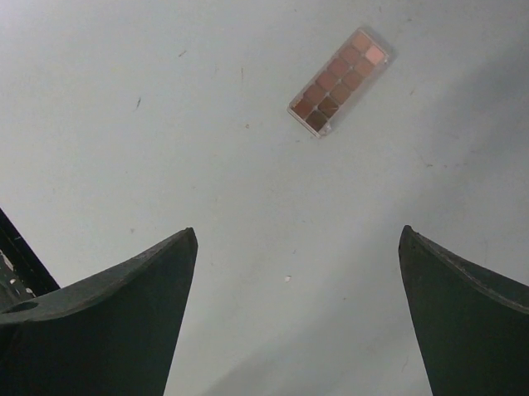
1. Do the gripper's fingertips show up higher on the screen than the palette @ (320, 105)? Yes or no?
no
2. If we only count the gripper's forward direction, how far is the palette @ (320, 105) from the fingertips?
around 24.8 cm
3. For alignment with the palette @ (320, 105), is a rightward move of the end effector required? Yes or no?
yes
